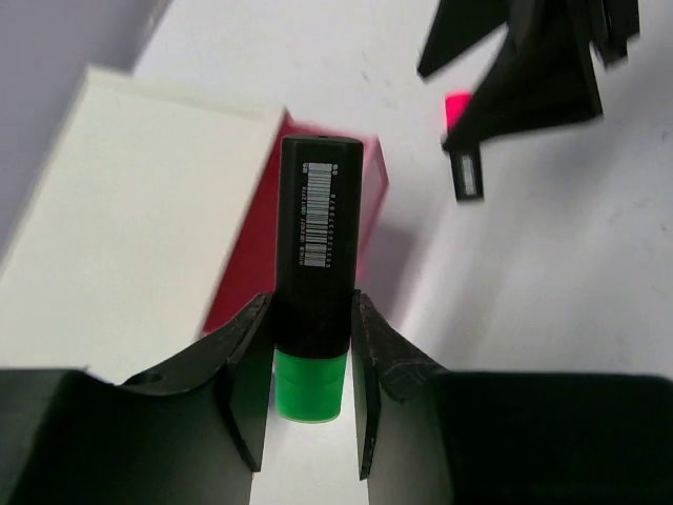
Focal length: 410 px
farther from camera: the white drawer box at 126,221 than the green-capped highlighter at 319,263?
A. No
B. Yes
B. Yes
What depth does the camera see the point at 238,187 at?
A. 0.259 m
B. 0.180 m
A. 0.259 m
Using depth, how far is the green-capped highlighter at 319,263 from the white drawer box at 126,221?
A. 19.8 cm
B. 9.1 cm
A. 19.8 cm
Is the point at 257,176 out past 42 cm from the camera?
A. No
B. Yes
A. No
